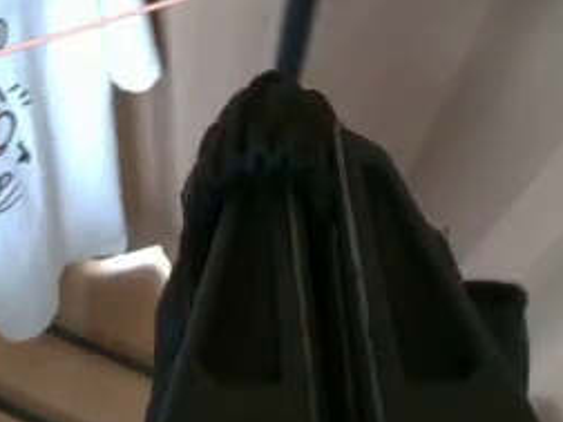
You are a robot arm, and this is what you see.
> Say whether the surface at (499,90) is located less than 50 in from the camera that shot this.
Yep
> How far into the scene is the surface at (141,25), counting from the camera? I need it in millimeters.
Around 810 mm
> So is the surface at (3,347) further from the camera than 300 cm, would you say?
Nope
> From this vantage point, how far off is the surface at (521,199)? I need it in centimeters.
Around 88.9 cm
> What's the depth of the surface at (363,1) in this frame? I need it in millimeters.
Around 734 mm
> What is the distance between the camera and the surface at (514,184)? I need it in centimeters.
Around 87.0 cm
